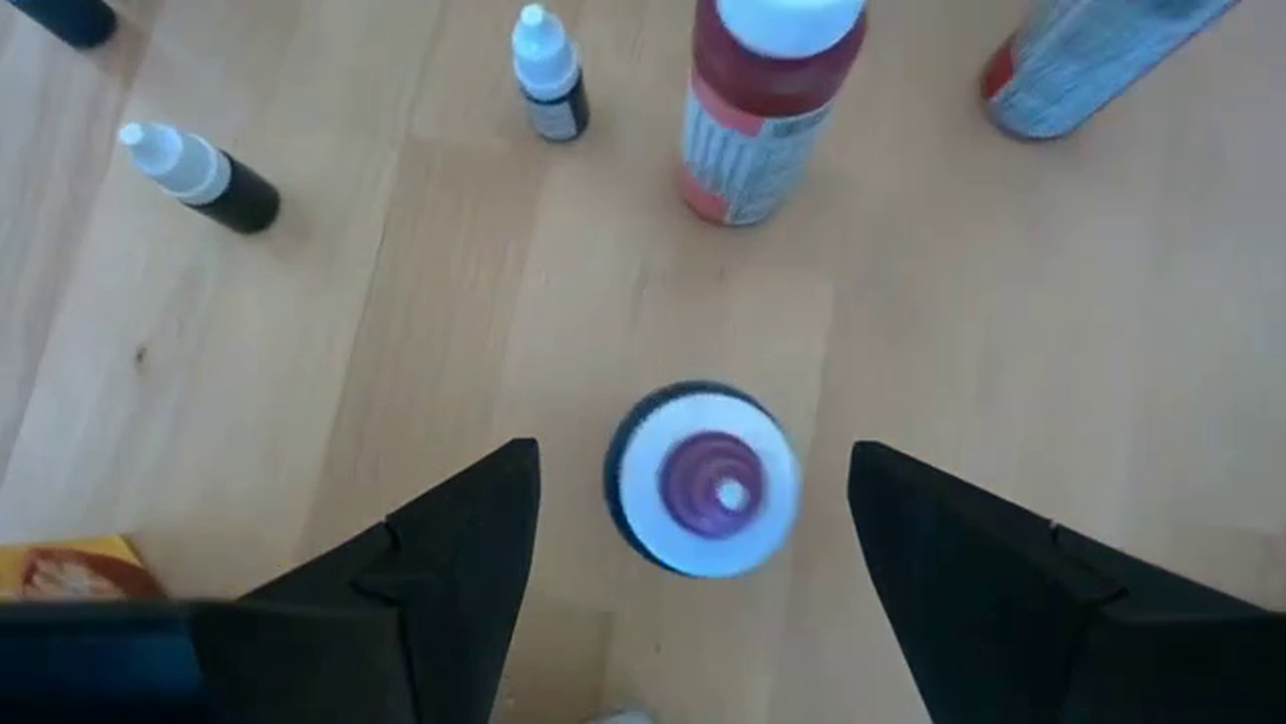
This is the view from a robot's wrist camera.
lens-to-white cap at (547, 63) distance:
172 millimeters
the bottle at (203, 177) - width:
17 millimeters
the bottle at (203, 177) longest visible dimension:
46 millimeters
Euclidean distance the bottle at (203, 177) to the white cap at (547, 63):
98 millimeters
